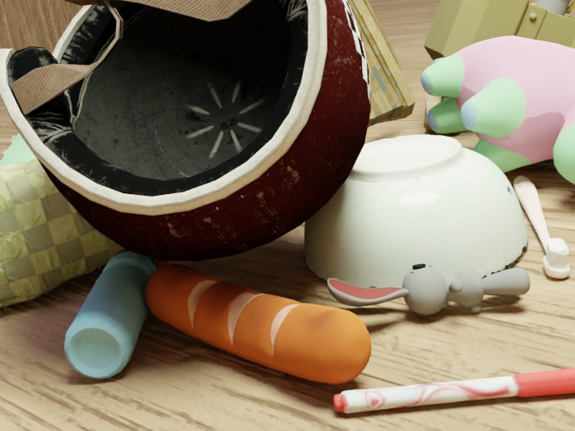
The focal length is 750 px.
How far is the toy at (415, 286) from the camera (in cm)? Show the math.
Edges: (328, 288), (529, 288)
True span across the view ≈ 11.7 cm
Span in pixels = 529 - 328 = 201 px
Depth = focal length × true span / span in pixels = 750 × 11.7 / 201 = 43.7 cm
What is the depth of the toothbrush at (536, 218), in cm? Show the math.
Edges: (524, 176), (563, 279)
True span across the view ≈ 7.8 cm
Span in pixels = √((563 - 524)² + (279 - 176)²) = 110 px
Depth = focal length × true span / span in pixels = 750 × 7.8 / 110 = 53.2 cm
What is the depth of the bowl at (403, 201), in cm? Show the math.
Edges: (304, 231), (520, 204)
True span across the view ≈ 15.3 cm
Span in pixels = √((520 - 304)² + (231 - 204)²) = 218 px
Depth = focal length × true span / span in pixels = 750 × 15.3 / 218 = 52.6 cm
